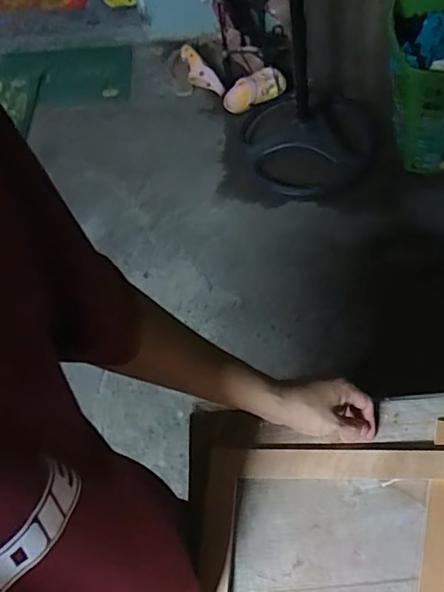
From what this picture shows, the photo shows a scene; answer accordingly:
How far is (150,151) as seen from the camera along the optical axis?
6.533ft

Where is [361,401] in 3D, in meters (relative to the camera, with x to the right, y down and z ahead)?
(0.163, 0.123, 0.563)

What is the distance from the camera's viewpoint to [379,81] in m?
1.623

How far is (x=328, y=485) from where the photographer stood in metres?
0.565

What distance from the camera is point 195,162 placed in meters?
1.893

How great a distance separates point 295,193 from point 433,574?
1.366m

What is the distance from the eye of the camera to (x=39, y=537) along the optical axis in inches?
11.60

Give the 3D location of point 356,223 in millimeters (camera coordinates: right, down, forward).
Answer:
(440, -216, 1622)

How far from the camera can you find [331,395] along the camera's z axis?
1.762 feet

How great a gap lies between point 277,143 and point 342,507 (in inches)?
56.16

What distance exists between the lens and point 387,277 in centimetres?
159.4

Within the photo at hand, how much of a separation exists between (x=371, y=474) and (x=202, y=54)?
5.973 feet

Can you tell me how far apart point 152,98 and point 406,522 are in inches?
72.37

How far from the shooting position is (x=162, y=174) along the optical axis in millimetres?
1922

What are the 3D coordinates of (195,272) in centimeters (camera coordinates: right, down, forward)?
(-5.8, -5.9, 174.1)

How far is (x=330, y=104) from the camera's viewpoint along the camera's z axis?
1824mm
